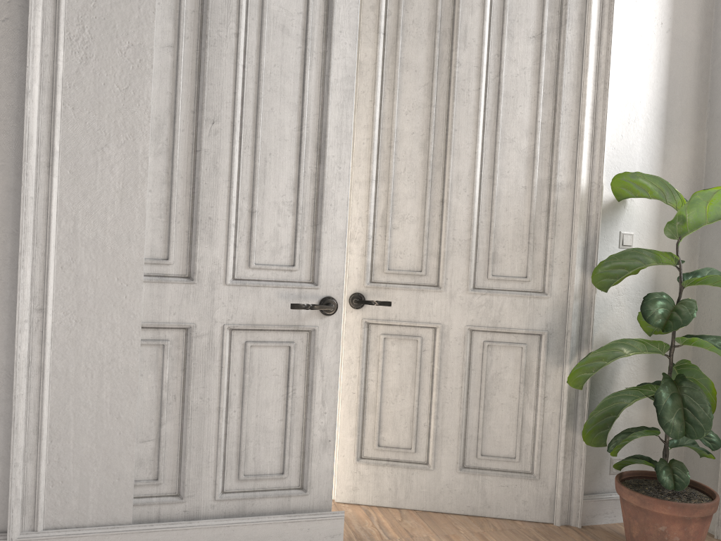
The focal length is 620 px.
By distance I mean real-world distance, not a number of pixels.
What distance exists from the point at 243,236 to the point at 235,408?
2.26ft

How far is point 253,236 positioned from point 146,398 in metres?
0.75

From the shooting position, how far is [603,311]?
294cm

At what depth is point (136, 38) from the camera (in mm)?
2303

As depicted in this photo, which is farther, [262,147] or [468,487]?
[468,487]

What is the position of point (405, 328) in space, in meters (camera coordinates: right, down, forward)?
(0.22, 0.25, 3.00)

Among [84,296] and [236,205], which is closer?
[84,296]

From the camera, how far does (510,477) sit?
2930mm

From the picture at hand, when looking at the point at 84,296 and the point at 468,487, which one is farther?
the point at 468,487

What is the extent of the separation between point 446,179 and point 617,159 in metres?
0.81

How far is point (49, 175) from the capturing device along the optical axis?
7.31 ft

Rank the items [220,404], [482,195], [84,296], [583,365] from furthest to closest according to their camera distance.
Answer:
1. [482,195]
2. [583,365]
3. [220,404]
4. [84,296]

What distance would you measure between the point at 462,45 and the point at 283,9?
2.93ft

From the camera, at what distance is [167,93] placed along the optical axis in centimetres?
238

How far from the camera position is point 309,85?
2535 millimetres

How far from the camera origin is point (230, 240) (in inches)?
96.2

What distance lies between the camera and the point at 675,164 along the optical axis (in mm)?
3022

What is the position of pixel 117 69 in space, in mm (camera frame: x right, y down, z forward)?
(-891, -756, 2287)

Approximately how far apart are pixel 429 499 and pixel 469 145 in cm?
169

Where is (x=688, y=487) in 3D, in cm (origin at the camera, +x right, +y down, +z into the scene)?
(141, 91, 269)

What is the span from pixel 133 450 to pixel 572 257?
2044 mm

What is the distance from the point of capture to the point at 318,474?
2592 mm

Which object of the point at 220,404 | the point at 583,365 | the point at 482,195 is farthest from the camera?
the point at 482,195
